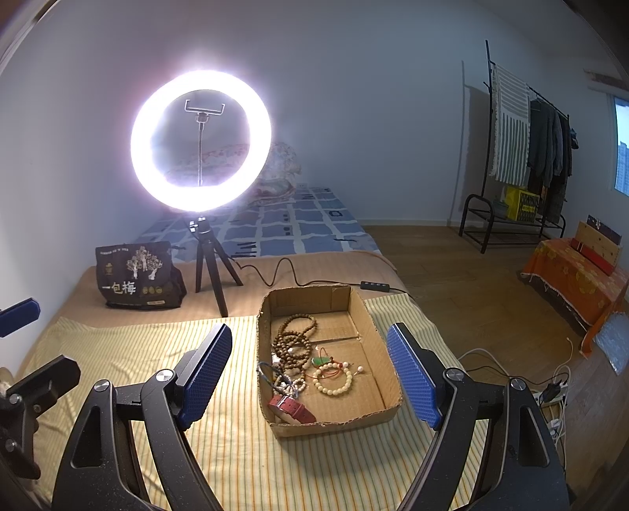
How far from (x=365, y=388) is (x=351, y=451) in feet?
0.333

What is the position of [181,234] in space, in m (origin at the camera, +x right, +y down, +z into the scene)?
(-0.524, -0.112, 0.896)

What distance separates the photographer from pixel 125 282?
1.439 feet

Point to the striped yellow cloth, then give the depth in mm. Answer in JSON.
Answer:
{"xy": [138, 346], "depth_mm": 366}

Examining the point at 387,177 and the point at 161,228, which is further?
the point at 387,177

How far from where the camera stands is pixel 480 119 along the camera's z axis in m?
1.446

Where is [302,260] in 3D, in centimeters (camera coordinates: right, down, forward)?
(-1.9, -0.3, 67.9)

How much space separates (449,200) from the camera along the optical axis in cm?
181.7

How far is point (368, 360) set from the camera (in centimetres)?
36.3

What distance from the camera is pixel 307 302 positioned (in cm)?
46.0

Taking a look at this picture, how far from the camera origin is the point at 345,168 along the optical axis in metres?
1.648

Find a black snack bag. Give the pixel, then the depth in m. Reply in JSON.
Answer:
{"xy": [138, 275], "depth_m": 0.448}

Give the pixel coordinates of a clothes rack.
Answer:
(523, 157)

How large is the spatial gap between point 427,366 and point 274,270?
1.862 ft

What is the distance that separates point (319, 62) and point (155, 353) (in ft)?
5.903

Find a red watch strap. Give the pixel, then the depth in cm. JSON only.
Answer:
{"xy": [293, 409], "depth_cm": 23.8}

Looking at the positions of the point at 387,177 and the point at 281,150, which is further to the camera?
the point at 387,177

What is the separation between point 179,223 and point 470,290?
1503mm

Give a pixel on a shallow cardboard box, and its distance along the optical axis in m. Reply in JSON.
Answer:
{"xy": [377, 346], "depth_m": 0.340}

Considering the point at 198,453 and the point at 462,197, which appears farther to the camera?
the point at 462,197

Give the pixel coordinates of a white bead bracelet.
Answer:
[334, 381]

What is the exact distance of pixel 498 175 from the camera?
51.47 inches

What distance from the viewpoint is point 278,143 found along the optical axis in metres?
1.126
